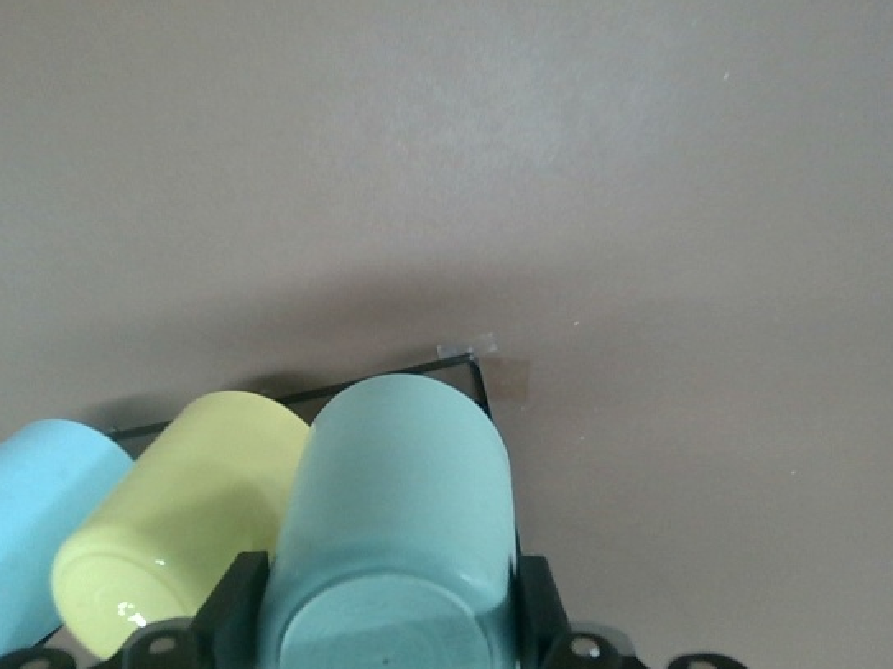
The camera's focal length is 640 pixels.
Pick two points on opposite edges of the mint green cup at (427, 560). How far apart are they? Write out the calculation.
Real size ≈ 5.4 cm
Opposite edges: (273, 560), (517, 560)
Apparent size = 517 - 273 = 244 px
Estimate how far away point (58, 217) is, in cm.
32.1
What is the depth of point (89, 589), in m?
0.192
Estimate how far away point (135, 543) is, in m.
0.188
